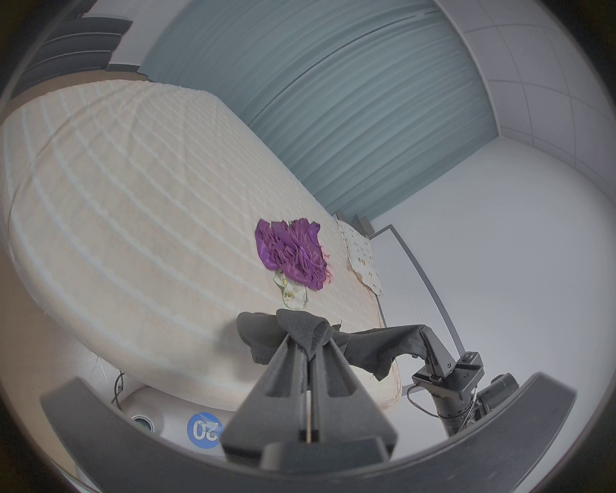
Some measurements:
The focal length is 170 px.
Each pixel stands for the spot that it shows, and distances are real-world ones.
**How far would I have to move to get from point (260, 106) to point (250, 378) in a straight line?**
about 72.9 in

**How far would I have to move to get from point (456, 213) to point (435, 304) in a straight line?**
about 35.3 in

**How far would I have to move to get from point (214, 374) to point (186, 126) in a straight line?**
about 32.0 in

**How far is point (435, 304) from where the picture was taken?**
about 36.6 in

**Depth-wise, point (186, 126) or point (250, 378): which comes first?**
point (250, 378)

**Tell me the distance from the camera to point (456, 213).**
about 47.2 in

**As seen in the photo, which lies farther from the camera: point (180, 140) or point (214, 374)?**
point (180, 140)

